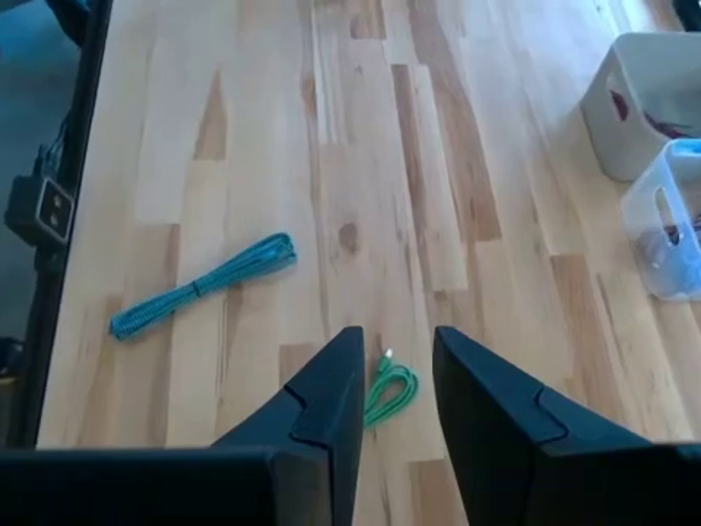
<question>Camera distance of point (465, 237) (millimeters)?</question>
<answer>about 465 mm</answer>
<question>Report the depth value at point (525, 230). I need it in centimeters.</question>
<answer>about 47.5 cm</answer>
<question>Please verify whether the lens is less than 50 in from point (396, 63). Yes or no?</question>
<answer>yes</answer>
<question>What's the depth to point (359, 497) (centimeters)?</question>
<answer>about 36.6 cm</answer>
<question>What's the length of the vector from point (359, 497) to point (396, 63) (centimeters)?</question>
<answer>about 45.7 cm</answer>
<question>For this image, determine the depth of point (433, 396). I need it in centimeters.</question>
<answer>about 40.2 cm</answer>
